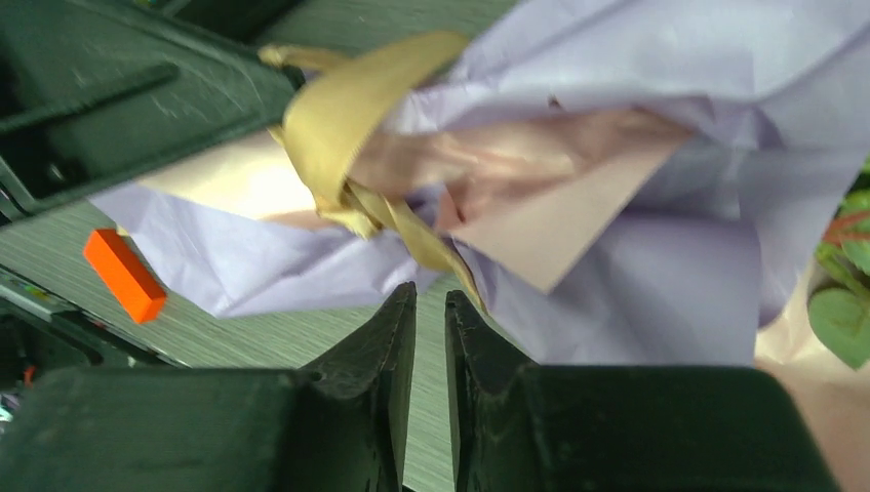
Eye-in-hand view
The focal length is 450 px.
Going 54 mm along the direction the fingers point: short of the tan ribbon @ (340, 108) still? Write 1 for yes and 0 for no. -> 0
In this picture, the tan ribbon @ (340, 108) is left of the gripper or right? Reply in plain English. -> Easy: left.
